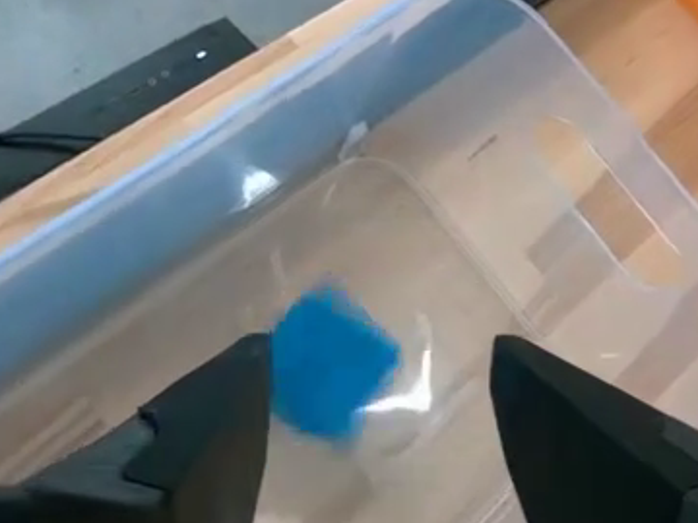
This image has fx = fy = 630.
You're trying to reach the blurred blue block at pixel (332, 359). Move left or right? Left
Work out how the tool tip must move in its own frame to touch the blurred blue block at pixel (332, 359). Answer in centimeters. 1.1 cm to the left, 2.1 cm down, 4.0 cm forward
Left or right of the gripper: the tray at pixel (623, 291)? Right
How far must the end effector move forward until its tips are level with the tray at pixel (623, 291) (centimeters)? 11.5 cm
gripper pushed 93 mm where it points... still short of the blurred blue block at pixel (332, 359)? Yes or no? No
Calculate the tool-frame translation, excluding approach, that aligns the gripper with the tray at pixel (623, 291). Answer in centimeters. 9.5 cm to the right, 3.5 cm down
